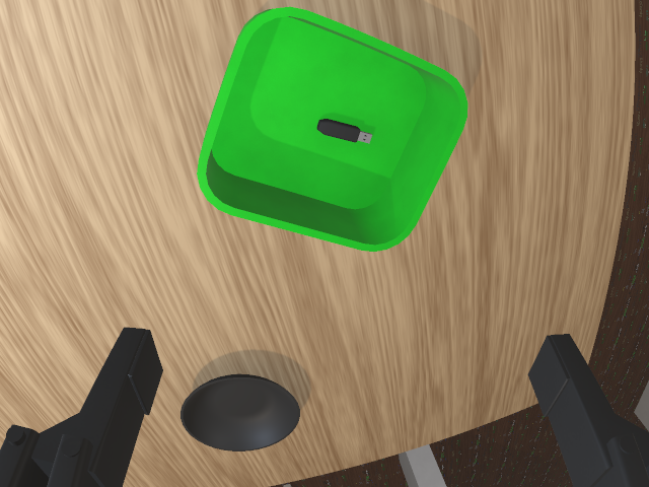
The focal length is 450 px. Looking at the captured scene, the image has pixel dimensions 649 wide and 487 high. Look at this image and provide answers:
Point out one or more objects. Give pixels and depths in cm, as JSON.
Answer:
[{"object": "plug", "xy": [343, 131], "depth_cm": 36.1}, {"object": "bin", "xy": [315, 167], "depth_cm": 38.5}, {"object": "bowl", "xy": [239, 413], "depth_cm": 52.2}]

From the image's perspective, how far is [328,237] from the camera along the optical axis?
1.129ft

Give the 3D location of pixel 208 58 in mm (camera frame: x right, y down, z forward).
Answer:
(-92, -146, 325)

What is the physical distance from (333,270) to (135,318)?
0.211 meters

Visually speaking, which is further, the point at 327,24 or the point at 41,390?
the point at 41,390

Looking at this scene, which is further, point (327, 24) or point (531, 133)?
point (531, 133)

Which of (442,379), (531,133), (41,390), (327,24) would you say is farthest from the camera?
(442,379)

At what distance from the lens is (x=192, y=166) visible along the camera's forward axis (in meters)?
0.367

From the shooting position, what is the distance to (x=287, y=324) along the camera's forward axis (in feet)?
1.538

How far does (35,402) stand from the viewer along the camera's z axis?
468 millimetres

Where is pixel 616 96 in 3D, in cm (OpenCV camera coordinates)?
(32.1, -16.1, 40.3)

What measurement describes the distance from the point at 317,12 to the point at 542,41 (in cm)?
21.6

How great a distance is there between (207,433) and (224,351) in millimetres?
126

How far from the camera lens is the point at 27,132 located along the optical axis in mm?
320

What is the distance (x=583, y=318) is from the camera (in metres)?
0.568

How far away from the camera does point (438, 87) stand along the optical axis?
335 millimetres

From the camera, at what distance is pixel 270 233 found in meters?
0.413
